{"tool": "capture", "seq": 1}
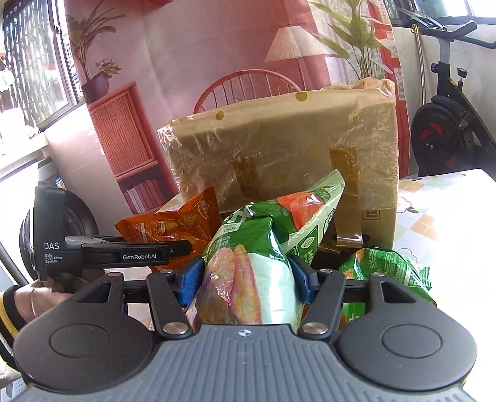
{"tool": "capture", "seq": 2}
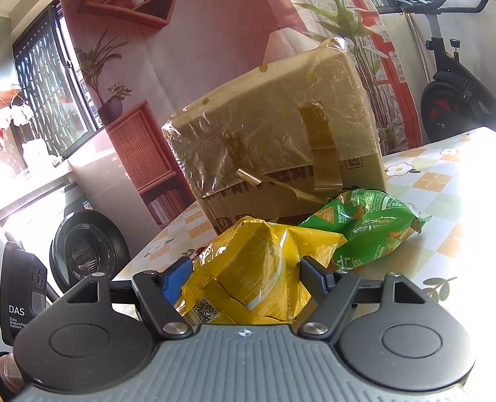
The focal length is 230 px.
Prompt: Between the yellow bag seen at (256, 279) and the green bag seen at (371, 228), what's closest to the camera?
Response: yellow bag

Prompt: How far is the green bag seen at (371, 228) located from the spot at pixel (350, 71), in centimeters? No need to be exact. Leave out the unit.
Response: 16

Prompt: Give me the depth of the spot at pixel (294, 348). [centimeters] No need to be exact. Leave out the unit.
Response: 5

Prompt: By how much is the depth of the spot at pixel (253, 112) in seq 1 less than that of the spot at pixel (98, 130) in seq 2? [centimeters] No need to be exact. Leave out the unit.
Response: 92

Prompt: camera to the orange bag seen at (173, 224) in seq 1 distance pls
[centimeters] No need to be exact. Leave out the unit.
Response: 26

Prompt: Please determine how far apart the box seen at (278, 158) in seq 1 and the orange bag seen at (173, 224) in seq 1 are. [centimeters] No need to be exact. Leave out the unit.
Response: 14

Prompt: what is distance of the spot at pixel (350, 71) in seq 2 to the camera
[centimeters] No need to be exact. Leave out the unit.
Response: 21

